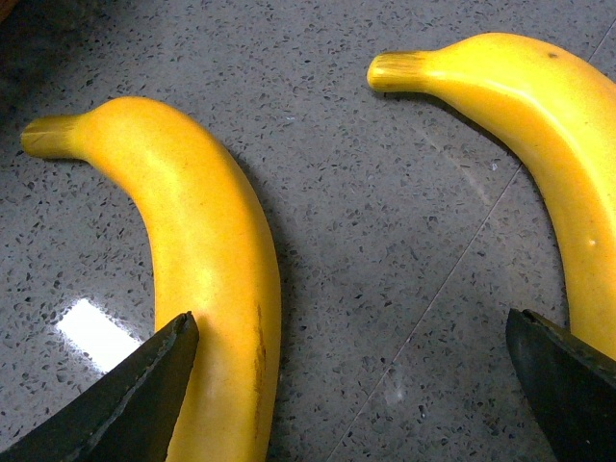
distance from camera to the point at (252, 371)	106 mm
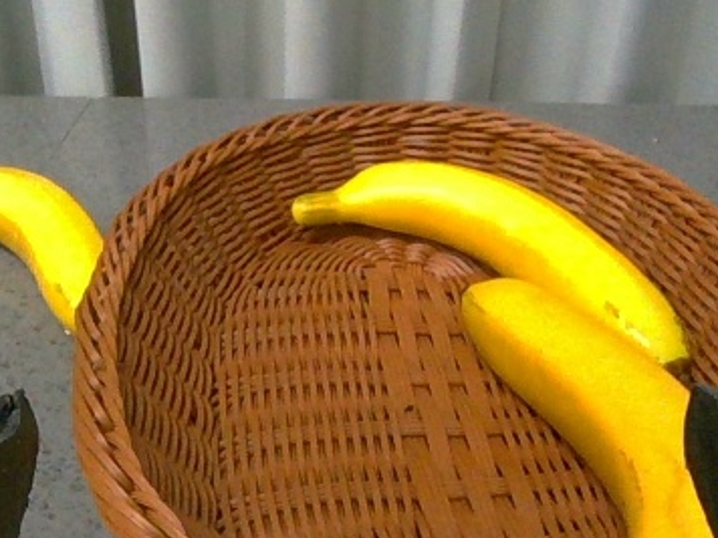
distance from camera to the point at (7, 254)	417 mm
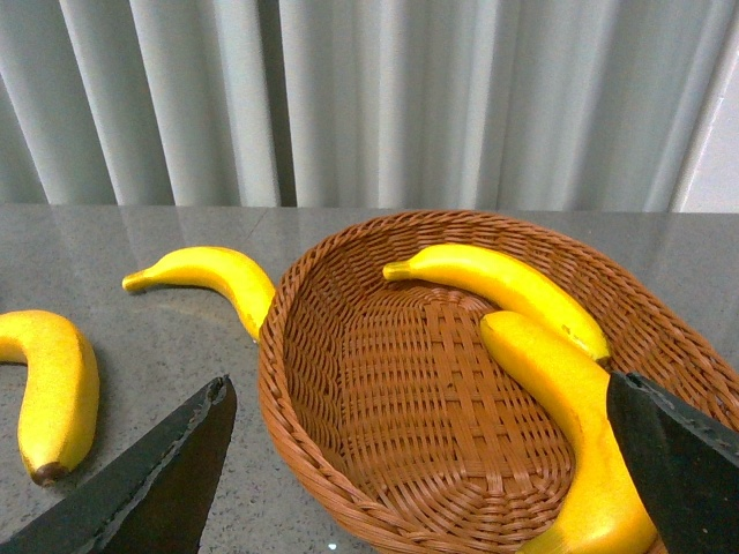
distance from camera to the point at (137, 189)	657 mm
